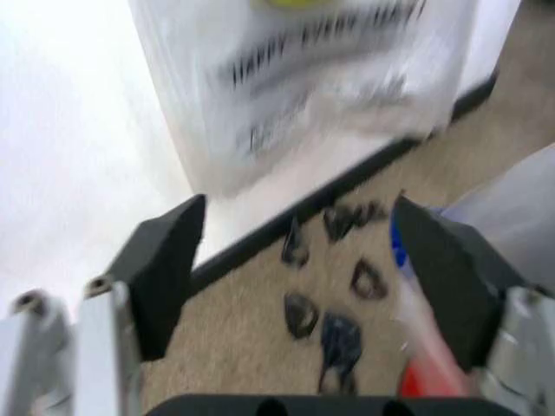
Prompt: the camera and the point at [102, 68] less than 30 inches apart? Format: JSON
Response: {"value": true}

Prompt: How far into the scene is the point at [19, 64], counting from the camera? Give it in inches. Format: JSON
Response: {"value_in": 9.5}

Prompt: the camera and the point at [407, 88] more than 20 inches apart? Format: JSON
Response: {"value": false}

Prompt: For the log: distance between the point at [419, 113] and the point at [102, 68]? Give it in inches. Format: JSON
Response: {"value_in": 14.1}

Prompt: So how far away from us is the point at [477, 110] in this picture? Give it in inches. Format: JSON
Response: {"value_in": 26.8}

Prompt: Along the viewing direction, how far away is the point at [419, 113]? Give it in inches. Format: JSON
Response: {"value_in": 13.9}

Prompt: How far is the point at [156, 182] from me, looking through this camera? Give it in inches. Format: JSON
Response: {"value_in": 14.4}

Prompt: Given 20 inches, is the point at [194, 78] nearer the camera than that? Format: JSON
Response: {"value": true}

